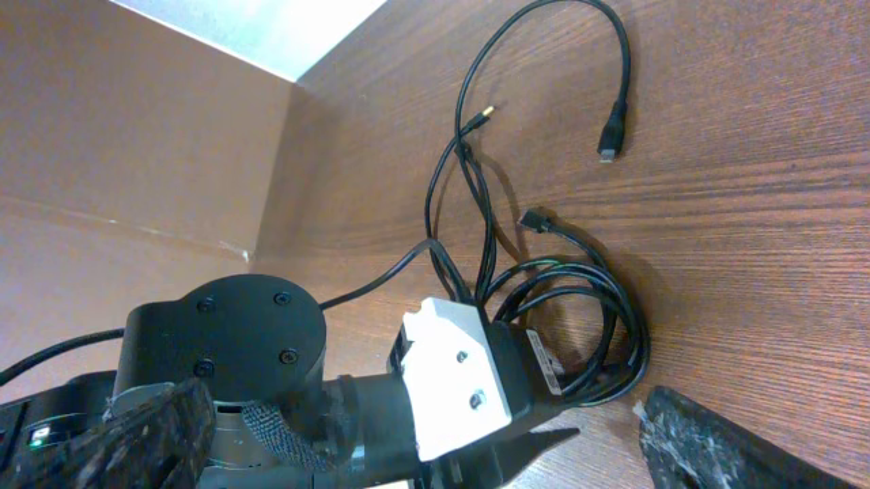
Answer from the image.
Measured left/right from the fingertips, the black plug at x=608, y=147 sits 4.9 inches right.
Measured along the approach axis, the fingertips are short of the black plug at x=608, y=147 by 9.5 inches.
